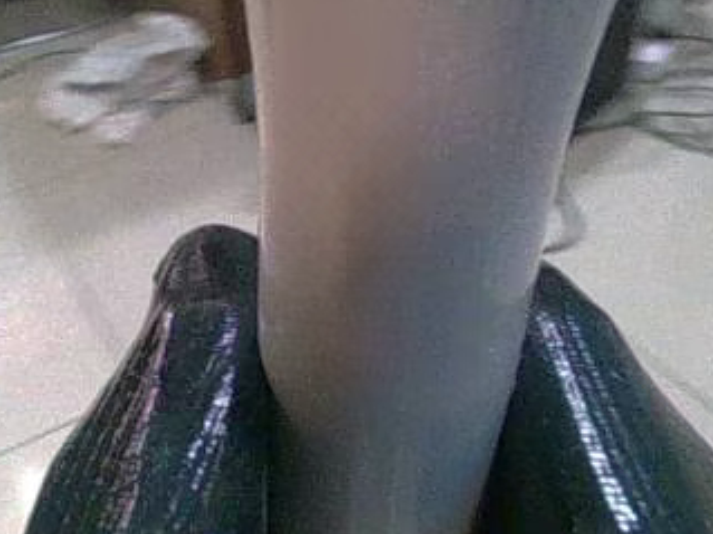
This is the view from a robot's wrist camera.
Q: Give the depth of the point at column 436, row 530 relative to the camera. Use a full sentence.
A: The picture puts the point at column 436, row 530 at a depth of 7.5 centimetres.
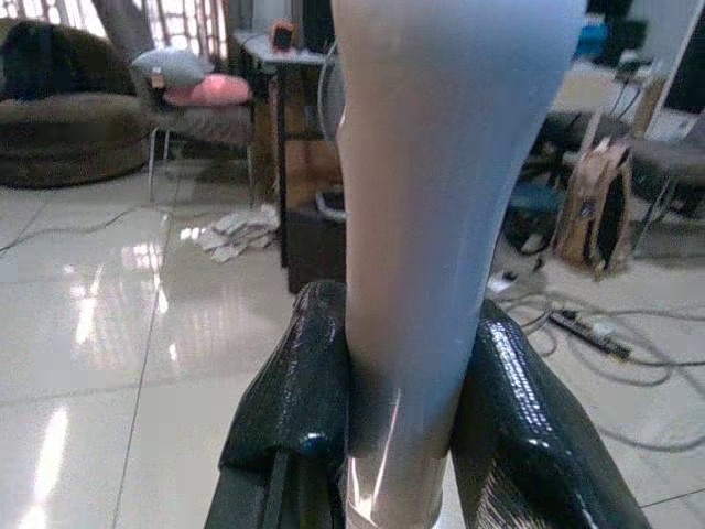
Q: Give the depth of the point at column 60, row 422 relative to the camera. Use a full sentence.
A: The picture puts the point at column 60, row 422 at a depth of 91.2 centimetres.
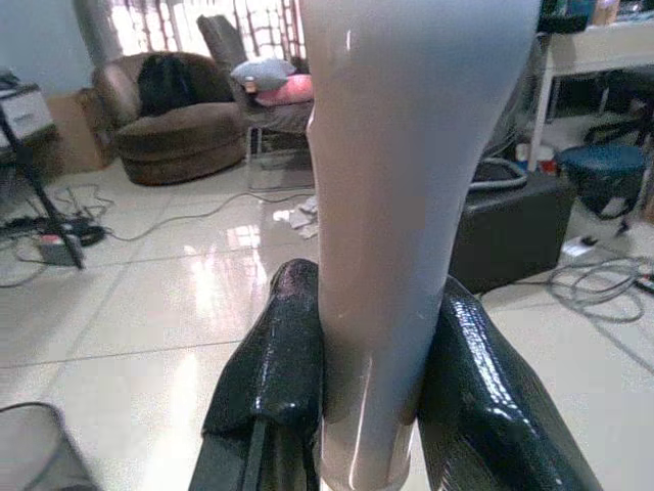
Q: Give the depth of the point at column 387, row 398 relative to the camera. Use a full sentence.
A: The picture puts the point at column 387, row 398 at a depth of 7.3 centimetres.
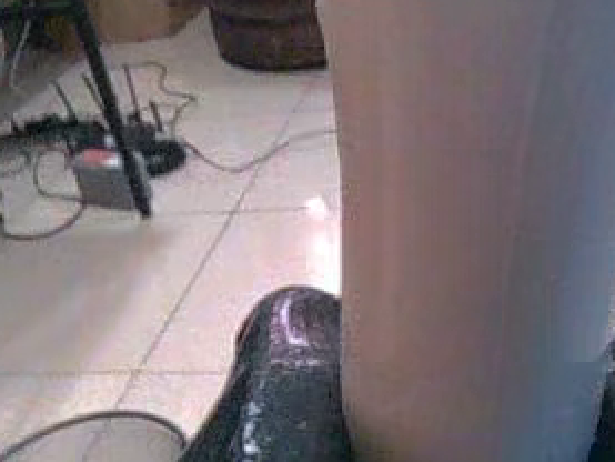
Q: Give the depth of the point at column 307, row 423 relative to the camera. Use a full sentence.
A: The picture puts the point at column 307, row 423 at a depth of 6.7 centimetres.
